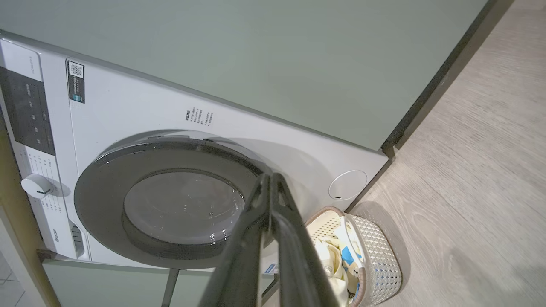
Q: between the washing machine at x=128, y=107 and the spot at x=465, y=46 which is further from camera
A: spot at x=465, y=46
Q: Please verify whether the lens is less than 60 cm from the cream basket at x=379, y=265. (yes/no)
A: yes
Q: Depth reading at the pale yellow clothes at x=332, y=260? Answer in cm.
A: 49.9
